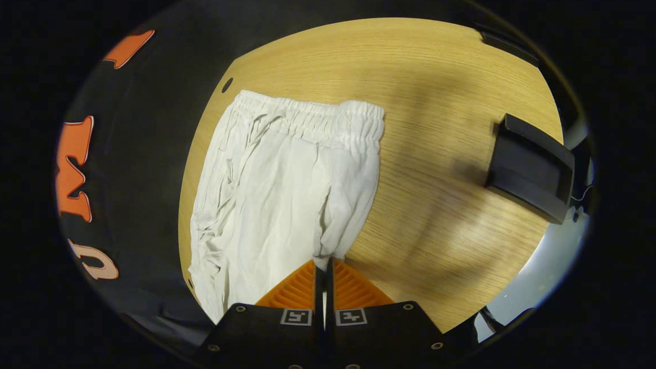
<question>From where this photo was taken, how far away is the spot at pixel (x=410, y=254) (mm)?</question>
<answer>Approximately 111 mm.</answer>
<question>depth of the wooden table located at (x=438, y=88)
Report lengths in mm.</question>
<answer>Depth: 107 mm.</answer>
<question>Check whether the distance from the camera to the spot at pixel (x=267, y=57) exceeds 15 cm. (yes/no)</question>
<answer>yes</answer>
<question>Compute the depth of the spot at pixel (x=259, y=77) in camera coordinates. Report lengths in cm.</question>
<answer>The spot at pixel (x=259, y=77) sits about 26.1 cm away.</answer>
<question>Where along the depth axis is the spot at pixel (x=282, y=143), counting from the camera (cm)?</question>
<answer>Around 18.0 cm.</answer>
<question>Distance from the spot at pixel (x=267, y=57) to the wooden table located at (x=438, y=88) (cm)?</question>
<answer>Around 34.1 cm, point to point.</answer>
